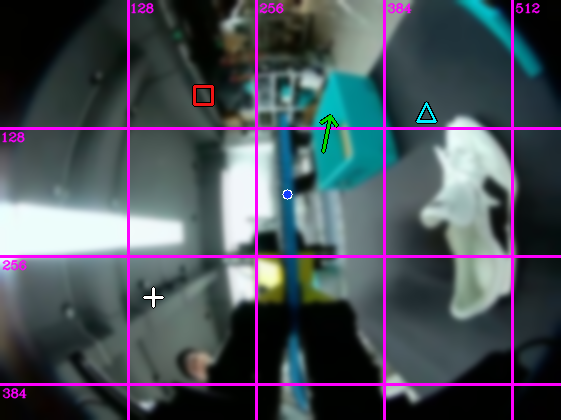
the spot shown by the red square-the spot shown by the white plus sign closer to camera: The spot shown by the white plus sign.
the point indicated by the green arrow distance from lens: 67cm.
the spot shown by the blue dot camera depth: 8cm.
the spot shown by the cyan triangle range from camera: 27cm.
